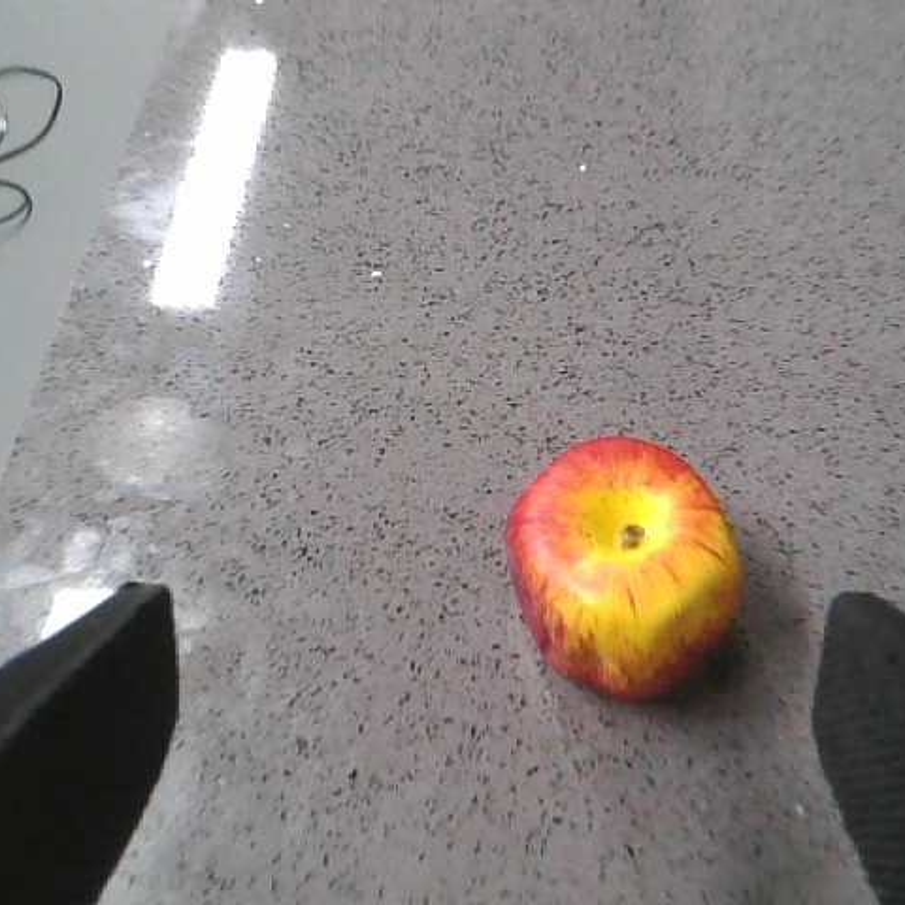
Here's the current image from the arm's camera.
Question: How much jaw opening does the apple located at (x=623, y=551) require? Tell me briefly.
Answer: roughly 72mm

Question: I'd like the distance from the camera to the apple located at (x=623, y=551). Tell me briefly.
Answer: That's 266mm.

